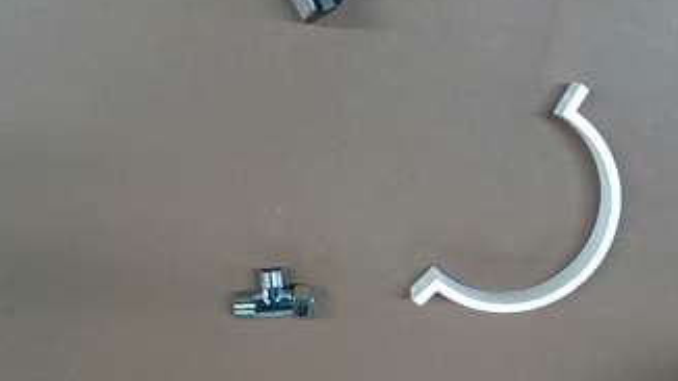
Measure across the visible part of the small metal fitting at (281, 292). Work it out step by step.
Real size ≈ 5.1 cm
Edges: (242, 292), (308, 292)
Size in the image = 308 − 242 = 66 px
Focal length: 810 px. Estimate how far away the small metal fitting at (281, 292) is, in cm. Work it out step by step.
Depth = focal length × real size ÷ size in the image = 810 × 5.1 ÷ 66 = 62.6 cm
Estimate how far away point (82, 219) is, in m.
0.595
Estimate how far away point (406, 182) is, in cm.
58.9
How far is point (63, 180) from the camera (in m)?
0.591
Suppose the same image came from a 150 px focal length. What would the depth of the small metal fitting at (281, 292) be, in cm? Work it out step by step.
Depth = focal length × real size ÷ size in the image = 150 × 5.1 ÷ 66 = 11.6 cm
